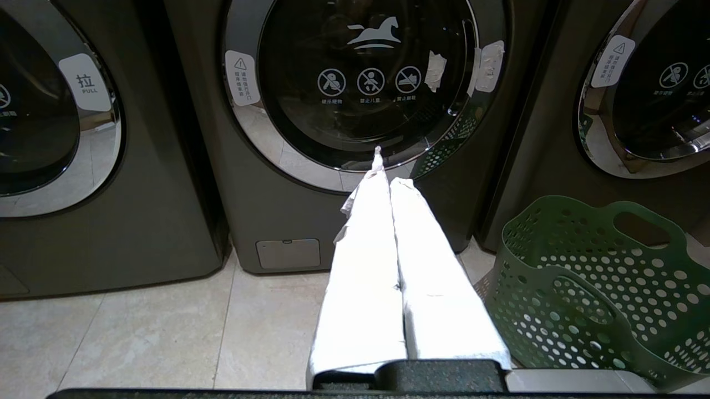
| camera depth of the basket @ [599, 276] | 83.8 centimeters |
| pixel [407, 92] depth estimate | 71.8 centimeters |
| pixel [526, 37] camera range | 68.7 centimeters |
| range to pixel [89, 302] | 91.0 centimeters |
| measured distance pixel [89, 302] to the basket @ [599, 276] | 125.2 centimeters |
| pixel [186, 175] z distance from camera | 77.8 centimeters |
